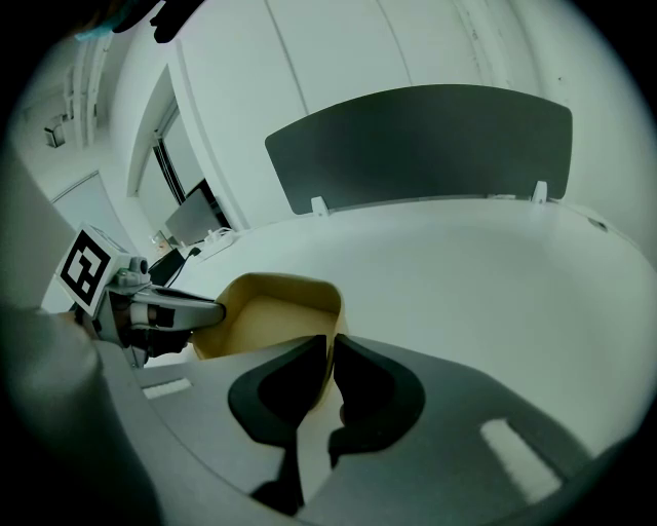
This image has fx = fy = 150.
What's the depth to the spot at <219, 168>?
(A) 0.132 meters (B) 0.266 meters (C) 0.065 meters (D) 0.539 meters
(D)
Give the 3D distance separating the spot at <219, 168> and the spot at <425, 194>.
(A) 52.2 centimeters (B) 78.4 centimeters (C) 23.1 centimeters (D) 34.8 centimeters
(B)
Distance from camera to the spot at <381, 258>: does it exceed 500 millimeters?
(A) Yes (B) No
(B)
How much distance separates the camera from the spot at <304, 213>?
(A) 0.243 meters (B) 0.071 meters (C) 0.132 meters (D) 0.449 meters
(D)
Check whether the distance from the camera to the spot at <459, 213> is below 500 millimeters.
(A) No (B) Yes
(B)
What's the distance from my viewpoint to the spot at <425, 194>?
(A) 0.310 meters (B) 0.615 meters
(A)
